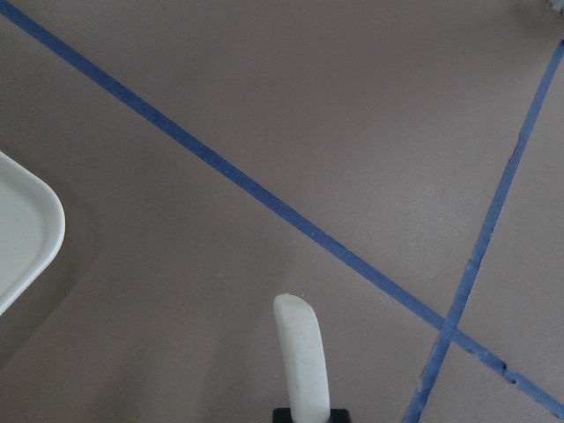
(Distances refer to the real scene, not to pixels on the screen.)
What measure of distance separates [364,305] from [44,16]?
0.932 ft

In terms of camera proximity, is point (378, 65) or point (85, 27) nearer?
point (85, 27)

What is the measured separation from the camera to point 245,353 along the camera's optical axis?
0.238 meters

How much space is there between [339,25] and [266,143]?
0.132 meters

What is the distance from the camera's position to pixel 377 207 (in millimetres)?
294

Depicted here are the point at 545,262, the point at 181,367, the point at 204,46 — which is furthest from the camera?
the point at 545,262

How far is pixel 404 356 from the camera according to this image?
0.264 metres

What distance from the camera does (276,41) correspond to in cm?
31.5

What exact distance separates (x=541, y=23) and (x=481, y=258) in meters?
0.280

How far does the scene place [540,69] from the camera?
393 millimetres

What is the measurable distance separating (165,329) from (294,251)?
0.091m

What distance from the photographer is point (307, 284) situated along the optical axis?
261mm

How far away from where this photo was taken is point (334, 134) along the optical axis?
303 mm

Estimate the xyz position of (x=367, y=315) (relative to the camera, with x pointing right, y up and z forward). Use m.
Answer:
(0.055, -0.066, 0.266)

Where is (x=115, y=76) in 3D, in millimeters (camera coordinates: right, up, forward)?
(-110, 91, 270)

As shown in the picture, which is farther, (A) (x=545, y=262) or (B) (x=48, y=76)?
(A) (x=545, y=262)

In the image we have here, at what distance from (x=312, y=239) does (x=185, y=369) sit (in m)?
0.111

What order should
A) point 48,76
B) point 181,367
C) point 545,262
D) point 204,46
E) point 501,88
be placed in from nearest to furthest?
1. point 181,367
2. point 48,76
3. point 204,46
4. point 545,262
5. point 501,88

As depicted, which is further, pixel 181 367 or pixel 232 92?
pixel 232 92

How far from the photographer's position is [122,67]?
0.274 m

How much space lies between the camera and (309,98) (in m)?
0.307

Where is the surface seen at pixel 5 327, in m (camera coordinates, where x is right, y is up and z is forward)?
(-0.142, -0.058, 0.209)

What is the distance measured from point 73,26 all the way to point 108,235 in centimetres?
14.7
